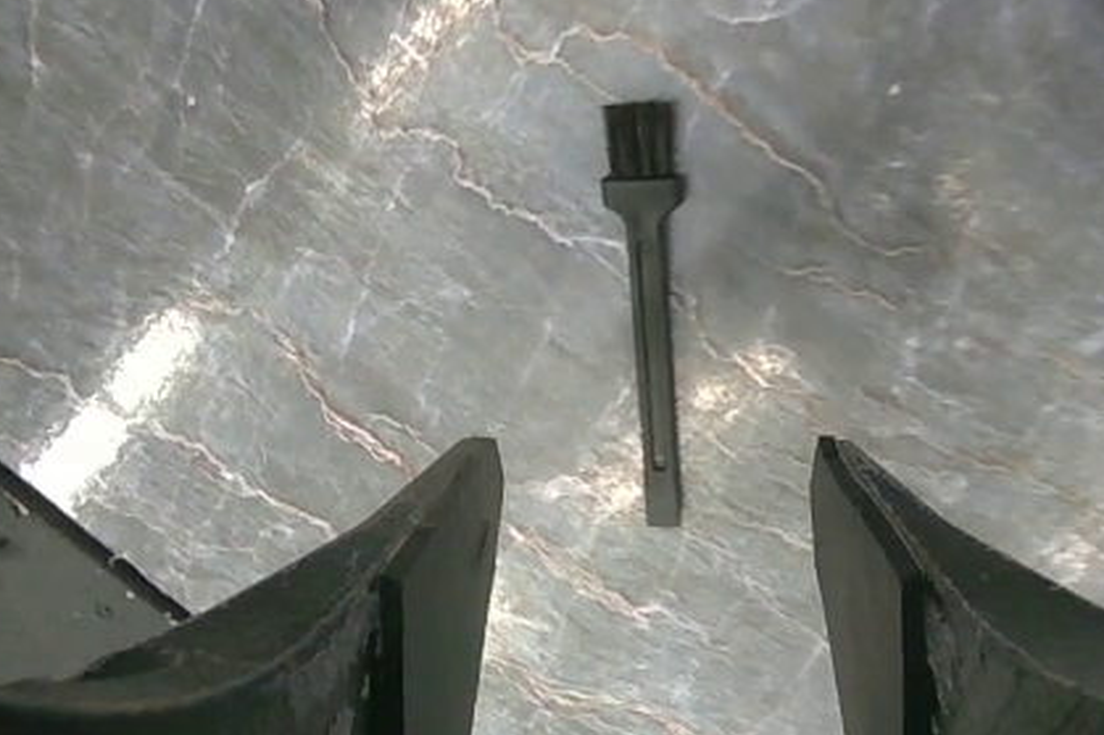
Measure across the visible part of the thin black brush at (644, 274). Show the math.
Real span ≈ 6.7 cm
Endpoints: (644, 104), (644, 470)
Apparent span = 470 - 104 = 366 px
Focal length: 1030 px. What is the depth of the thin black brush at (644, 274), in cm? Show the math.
Depth = focal length × real span / apparent span = 1030 × 6.7 / 366 = 18.9 cm
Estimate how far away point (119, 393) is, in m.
0.203
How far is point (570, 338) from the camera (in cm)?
18.7
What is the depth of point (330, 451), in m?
0.202
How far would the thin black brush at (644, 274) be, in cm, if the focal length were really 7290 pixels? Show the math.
Depth = focal length × real span / apparent span = 7290 × 6.7 / 366 = 133.5 cm
